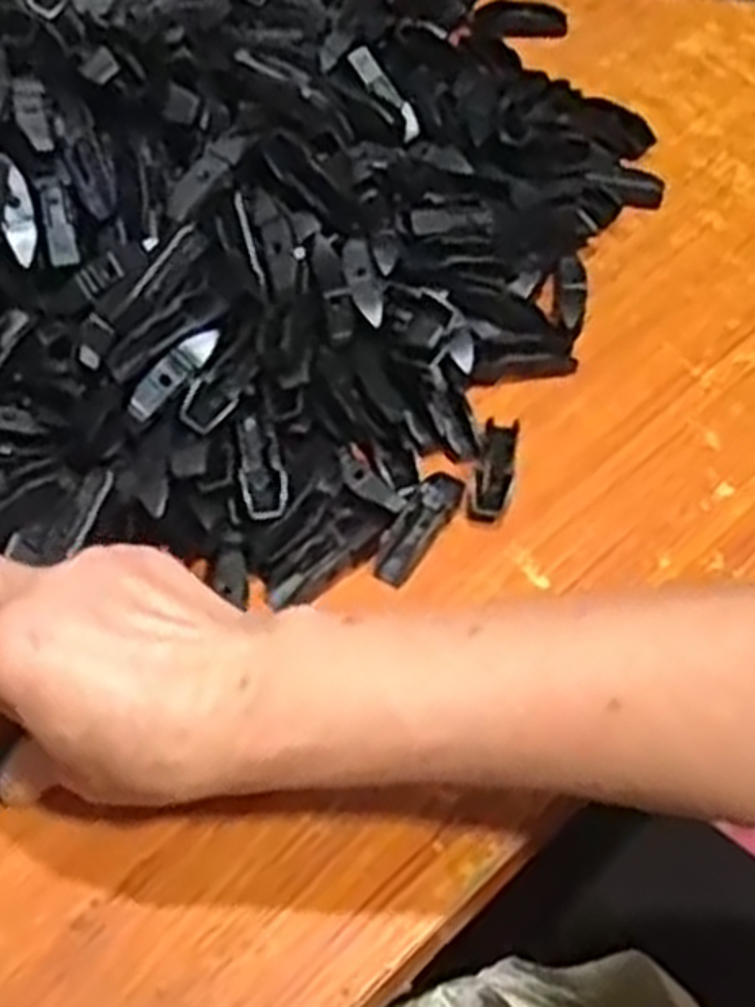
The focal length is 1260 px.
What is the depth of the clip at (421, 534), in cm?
51.4
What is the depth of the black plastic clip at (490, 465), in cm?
52.8
